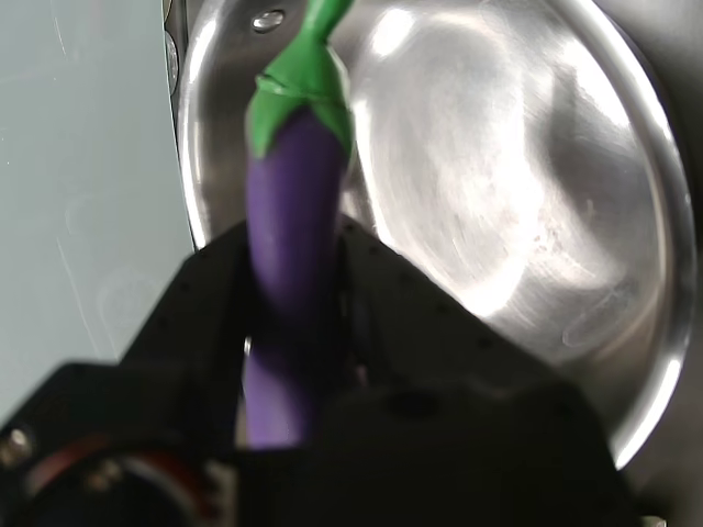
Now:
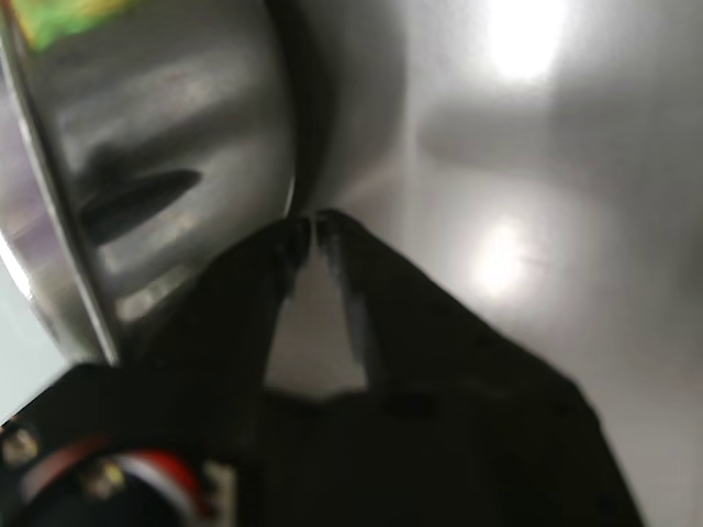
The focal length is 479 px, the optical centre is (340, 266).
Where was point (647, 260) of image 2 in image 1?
out of view
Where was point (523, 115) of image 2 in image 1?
out of view
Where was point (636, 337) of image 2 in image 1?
out of view
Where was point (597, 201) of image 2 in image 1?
out of view
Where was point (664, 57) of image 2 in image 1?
out of view
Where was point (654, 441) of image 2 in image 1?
out of view
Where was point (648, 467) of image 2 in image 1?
out of view
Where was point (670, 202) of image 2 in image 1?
out of view
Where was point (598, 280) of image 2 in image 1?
out of view
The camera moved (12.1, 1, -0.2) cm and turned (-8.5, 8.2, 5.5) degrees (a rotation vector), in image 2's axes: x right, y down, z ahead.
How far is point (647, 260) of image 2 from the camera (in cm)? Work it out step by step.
In image 1: out of view, so can't triangulate
Depth: about 11.5 cm
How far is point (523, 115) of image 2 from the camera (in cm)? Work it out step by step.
In image 1: out of view, so can't triangulate
Depth: about 12.0 cm
